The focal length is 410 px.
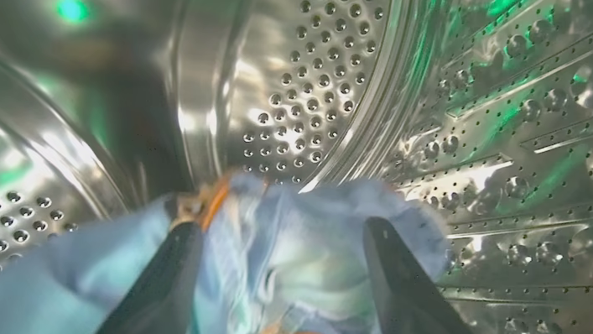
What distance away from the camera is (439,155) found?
295mm

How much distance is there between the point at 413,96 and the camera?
310 millimetres

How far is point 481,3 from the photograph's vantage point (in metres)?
0.263

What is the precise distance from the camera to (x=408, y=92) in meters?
0.311

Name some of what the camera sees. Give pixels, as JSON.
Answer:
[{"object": "perforated steel drum", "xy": [327, 34]}]

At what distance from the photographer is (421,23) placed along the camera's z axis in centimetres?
29.3

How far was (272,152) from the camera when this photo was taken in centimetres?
30.8

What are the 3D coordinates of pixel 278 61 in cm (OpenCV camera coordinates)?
(-1.3, -7.3, 28.1)

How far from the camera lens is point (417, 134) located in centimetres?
31.2

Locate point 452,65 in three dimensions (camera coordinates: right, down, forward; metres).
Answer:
(0.108, -0.071, 0.286)

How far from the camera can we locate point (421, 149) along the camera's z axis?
1.012 feet
